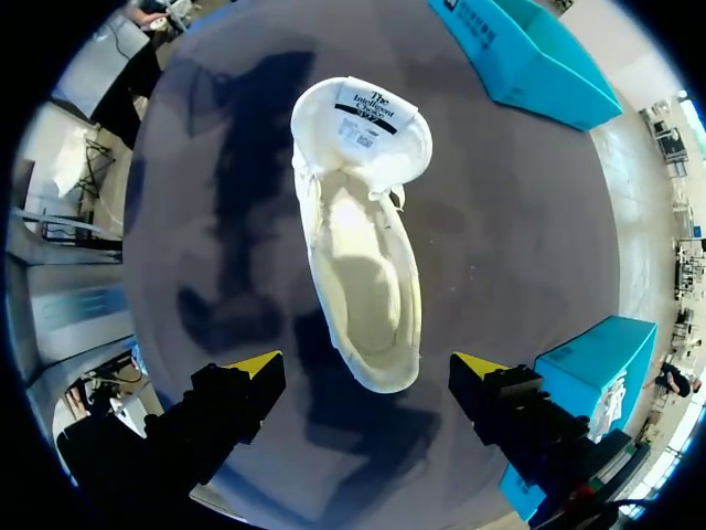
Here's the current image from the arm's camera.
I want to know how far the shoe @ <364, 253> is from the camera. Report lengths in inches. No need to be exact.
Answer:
Maybe 9 in.
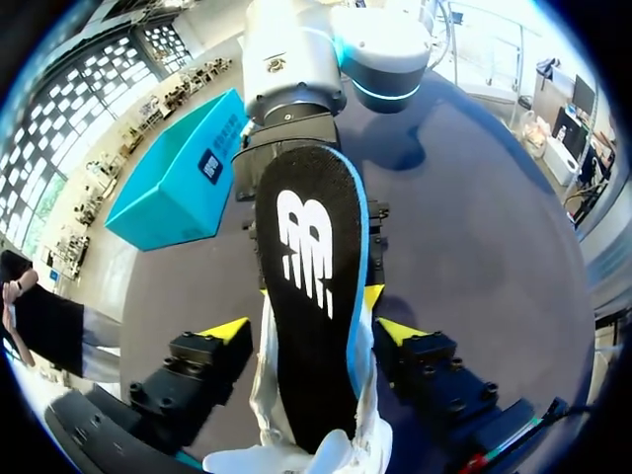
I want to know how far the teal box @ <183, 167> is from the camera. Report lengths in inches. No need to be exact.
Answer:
Maybe 10 in.
